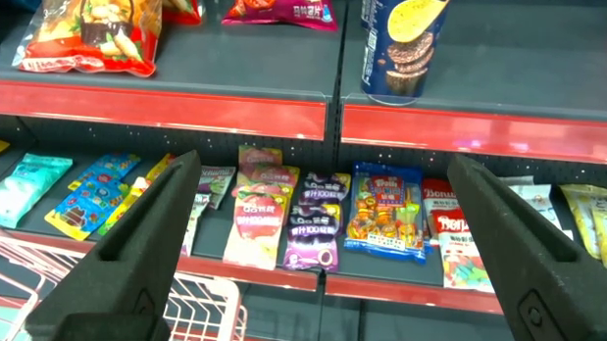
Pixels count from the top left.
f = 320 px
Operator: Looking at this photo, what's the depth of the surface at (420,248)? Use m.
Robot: roughly 0.64 meters
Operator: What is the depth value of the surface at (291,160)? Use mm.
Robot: roughly 791 millimeters
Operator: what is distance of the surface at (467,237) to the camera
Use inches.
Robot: roughly 26 inches
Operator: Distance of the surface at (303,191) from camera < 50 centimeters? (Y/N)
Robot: N
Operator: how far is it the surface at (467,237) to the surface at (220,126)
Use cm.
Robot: roughly 54 centimeters
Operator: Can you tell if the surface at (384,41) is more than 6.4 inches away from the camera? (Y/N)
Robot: Y
